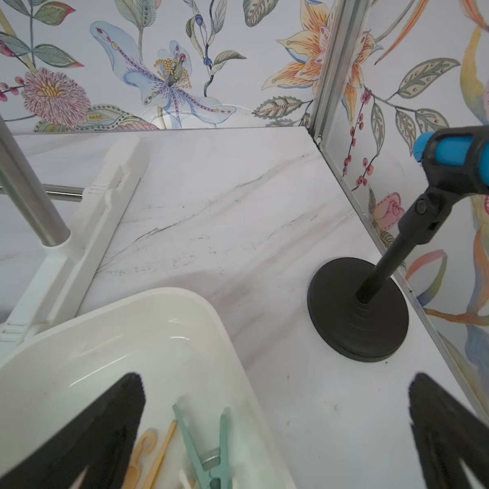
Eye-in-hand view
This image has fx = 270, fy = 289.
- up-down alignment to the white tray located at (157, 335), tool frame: down: 3.9 inches
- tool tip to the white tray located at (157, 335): 7.5 inches
